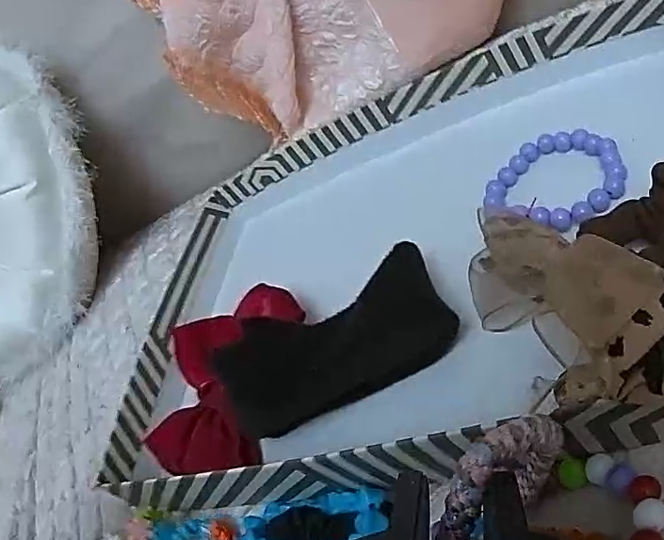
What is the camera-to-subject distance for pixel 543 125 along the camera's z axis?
282 millimetres

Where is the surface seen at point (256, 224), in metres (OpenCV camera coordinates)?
(-0.055, -0.033, 0.417)

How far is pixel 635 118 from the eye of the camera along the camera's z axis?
0.24 meters

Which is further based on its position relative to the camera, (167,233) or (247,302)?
(167,233)

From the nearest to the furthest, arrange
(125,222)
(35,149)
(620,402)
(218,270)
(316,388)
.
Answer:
(620,402), (316,388), (218,270), (35,149), (125,222)

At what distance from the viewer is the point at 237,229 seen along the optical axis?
1.391 ft

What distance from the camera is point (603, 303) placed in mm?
133

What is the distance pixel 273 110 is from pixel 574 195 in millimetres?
331

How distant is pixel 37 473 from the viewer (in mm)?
444

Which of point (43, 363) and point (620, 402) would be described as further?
point (43, 363)

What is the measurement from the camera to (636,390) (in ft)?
0.40

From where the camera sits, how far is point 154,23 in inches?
20.29

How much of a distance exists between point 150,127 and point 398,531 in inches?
23.20

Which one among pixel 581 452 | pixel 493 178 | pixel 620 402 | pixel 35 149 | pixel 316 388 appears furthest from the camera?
pixel 35 149

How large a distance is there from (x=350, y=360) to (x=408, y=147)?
0.17 metres

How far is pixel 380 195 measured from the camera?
0.33m

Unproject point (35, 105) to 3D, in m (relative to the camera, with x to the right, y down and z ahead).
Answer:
(-0.315, -0.177, 0.536)

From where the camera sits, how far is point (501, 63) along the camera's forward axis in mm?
302

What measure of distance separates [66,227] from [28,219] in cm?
4.2

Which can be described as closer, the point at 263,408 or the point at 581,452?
the point at 581,452

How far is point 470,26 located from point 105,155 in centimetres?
43.9

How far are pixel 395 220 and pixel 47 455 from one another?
1.196 feet

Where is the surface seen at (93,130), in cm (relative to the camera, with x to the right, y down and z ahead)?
(-27.5, -16.2, 61.3)
